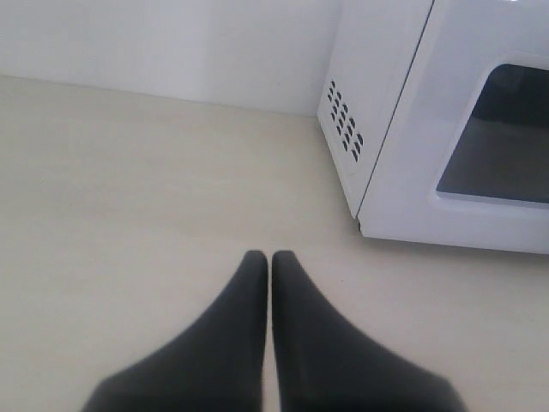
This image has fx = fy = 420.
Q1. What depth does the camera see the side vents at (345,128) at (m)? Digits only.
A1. 0.501

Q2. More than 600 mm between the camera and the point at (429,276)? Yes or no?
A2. no

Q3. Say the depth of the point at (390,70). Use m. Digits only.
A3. 0.382

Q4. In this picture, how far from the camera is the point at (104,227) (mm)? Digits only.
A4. 393

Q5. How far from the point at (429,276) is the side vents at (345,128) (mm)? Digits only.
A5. 193

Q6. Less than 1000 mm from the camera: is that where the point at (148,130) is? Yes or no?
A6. yes

